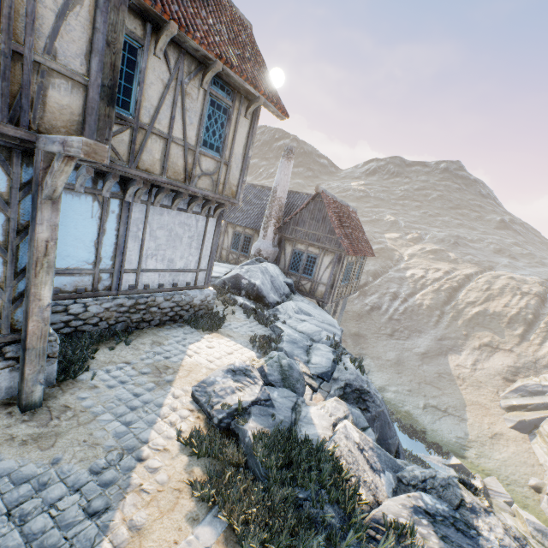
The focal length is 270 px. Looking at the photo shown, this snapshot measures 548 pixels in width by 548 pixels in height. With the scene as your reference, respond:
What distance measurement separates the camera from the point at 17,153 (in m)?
3.72

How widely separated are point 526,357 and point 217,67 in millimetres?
40028

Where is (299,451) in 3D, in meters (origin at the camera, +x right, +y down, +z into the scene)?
(0.39, 2.77, 4.27)

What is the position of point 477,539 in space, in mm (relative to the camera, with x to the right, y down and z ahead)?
(2785, 3629, 3752)

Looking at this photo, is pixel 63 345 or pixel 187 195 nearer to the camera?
pixel 63 345

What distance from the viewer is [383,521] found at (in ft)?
12.5

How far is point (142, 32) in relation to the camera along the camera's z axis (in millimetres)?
5301

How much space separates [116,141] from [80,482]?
18.7ft

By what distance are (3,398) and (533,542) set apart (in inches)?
915

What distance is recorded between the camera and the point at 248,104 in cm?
775

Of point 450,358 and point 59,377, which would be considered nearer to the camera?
point 59,377

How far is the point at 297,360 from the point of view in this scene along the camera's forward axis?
755 cm

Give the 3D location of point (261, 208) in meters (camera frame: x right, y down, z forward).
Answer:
(-0.86, -4.52, 18.92)

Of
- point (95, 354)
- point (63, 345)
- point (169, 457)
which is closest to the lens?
point (169, 457)

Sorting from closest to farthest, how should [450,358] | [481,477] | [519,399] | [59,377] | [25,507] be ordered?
[25,507] → [59,377] → [481,477] → [519,399] → [450,358]

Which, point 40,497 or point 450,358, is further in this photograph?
point 450,358

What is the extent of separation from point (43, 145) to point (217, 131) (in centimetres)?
456

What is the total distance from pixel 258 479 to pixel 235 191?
7.18 m

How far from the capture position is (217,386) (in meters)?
5.49

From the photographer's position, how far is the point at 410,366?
29.9 metres

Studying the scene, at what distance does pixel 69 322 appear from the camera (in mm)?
6152

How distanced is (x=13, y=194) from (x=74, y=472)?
3837 mm

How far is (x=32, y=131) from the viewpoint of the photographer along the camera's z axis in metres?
3.64
